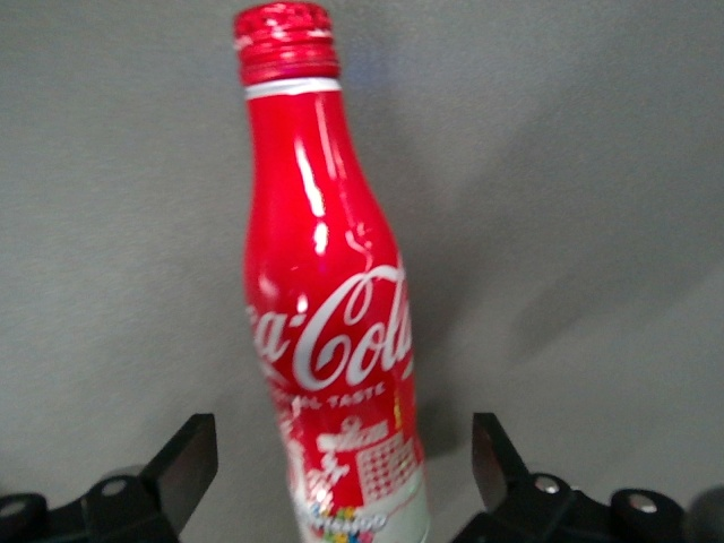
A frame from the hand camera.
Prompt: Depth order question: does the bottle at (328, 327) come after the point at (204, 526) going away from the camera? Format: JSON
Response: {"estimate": false}

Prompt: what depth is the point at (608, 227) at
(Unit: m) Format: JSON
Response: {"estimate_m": 0.169}

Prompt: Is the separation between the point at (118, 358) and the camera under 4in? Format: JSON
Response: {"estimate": false}

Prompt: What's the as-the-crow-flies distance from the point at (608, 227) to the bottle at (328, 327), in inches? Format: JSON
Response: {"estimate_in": 4.8}

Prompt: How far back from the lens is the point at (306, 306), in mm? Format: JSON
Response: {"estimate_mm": 111}

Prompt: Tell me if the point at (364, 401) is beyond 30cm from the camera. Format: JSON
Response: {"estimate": false}

